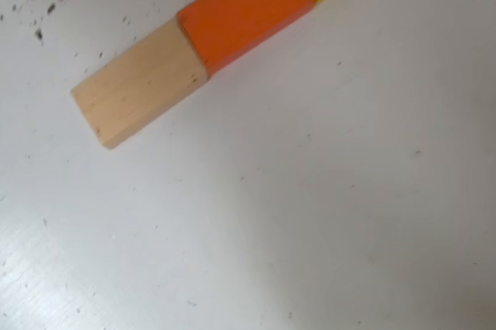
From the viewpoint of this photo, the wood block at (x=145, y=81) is 0.20 metres away.
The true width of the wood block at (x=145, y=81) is 0.03 metres.
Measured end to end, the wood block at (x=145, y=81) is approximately 0.06 metres.
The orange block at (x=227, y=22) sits 0.20 metres from the camera.
